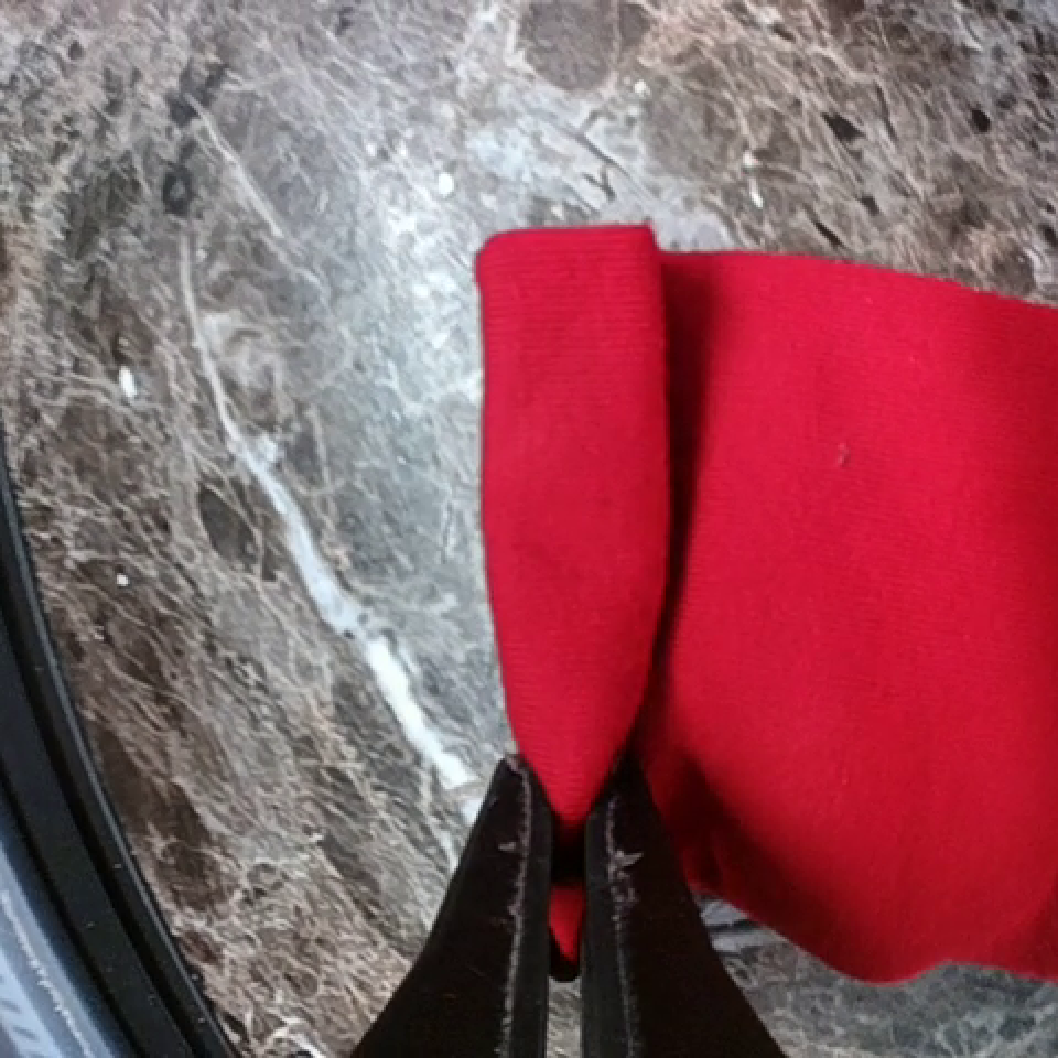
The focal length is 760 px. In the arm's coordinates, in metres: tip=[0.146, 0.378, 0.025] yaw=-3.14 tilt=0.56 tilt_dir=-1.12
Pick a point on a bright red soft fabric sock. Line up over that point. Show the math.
Bright red soft fabric sock: at (913, 560)
Where the gripper would land: (600, 749)
Gap right in the picture ≈ 0.036 m
Gap up in the picture ≈ 0.027 m
Picture right, in the arm's axes = (cos(yaw), sin(yaw)) = (cos(-3.14), sin(-3.14)) = (-1.000, -0.002)
Picture up, in the arm's axes = (-sin(yaw), cos(yaw)) = (0.002, -1.000)
Move = gap right × picture right + gap up × picture up = 0.036 × (-1.000, -0.002) + 0.027 × (0.002, -1.000) = (-0.036, -0.027) m
Target = tip + move = (0.146, 0.378) + (-0.036, -0.027) = (0.110, 0.351) m
Length of the move = √((-0.036)² + (-0.027)²) = 0.045 m
Already lined up (within 0.02 m)? 0.045 ≥ 0.02, so no
